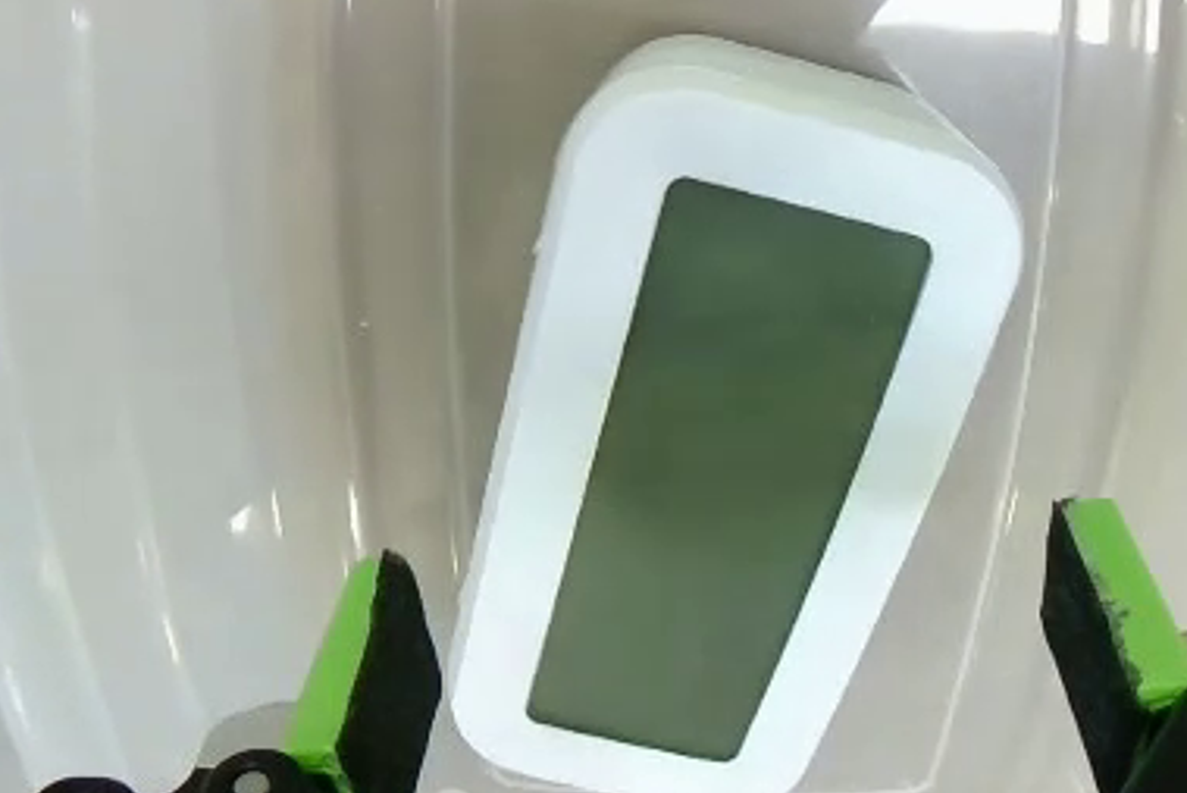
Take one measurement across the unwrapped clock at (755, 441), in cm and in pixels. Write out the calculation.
Real size ≈ 7.1 cm
Edge pixels: (513, 380), (935, 486)
Size in pixels = √((935 − 513)² + (486 − 380)²) = 435 px
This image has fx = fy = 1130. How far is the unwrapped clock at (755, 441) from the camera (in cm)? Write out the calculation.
Depth = focal length × real size / size in pixels = 1130 × 7.1 / 435 = 18.4 cm
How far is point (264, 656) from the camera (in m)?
0.256
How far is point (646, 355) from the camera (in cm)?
17.5
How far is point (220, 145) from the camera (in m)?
0.209
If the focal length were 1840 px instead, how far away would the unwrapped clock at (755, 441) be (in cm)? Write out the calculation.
Depth = focal length × real size / size in pixels = 1840 × 7.1 / 435 = 30.0 cm
